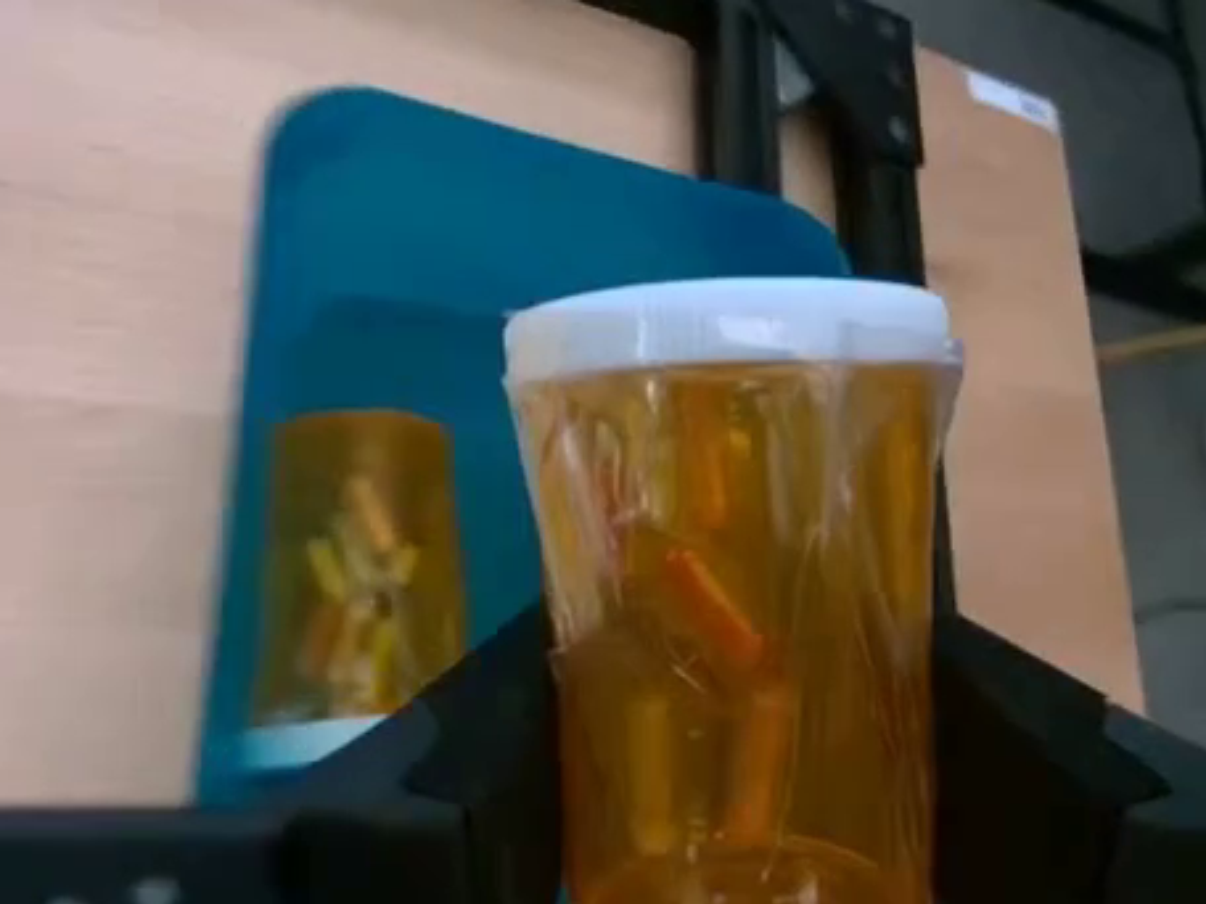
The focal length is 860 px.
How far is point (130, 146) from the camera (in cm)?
20.4
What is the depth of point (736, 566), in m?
0.070
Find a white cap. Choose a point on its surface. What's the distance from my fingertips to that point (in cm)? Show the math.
Where the fingertips would meet: pixel (747, 624), depth ≈ 10.9 cm
White cap: pixel (728, 323), depth ≈ 6.7 cm
Forward = object depth − fingertip depth = 6.7 − 10.9 = -4.2 cm
Right of the fingertips ≈ -0.6 cm
Down from the fingertips ≈ -3.1 cm
Total distance = √(forward² + right² + down²) = √((-4.2)² + (-0.6)² + (-3.1)²) = 5.3 cm
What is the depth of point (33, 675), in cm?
17.3
